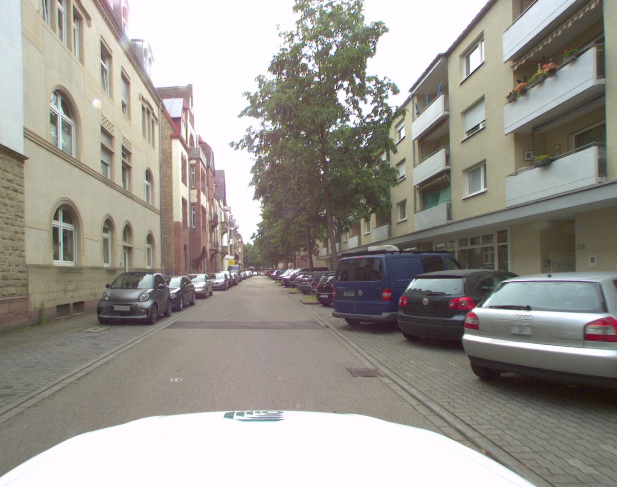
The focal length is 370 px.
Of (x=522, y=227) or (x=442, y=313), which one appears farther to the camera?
(x=522, y=227)

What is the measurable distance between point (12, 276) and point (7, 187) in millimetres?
2217

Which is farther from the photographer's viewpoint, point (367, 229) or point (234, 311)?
point (367, 229)

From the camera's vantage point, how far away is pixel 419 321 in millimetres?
7515

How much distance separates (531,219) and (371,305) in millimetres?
8689

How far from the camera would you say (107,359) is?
5859 millimetres

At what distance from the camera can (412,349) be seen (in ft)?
24.1

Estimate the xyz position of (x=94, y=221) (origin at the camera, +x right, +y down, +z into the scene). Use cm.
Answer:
(-828, -87, 1302)

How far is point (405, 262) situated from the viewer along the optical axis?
9.78m

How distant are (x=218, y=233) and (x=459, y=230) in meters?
42.8

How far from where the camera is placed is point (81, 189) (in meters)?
12.1

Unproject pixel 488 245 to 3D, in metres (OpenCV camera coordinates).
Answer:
(7.55, 0.16, 17.45)

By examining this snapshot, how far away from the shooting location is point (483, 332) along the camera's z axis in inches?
195

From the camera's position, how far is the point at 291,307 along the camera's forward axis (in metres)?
15.4

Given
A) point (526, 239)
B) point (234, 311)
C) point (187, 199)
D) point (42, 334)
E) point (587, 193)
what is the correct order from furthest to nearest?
point (187, 199) > point (526, 239) > point (234, 311) > point (587, 193) > point (42, 334)

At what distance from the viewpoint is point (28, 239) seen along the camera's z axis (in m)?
8.92

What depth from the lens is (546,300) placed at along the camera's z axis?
5791 millimetres

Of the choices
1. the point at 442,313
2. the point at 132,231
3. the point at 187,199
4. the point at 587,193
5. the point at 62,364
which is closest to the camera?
the point at 62,364

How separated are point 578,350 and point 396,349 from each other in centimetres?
345

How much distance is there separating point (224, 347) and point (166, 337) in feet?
6.00

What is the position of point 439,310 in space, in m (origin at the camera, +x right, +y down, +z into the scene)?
(2.35, 1.26, 7.27)

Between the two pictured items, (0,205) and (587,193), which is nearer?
(0,205)

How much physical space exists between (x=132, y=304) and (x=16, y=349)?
3.57m
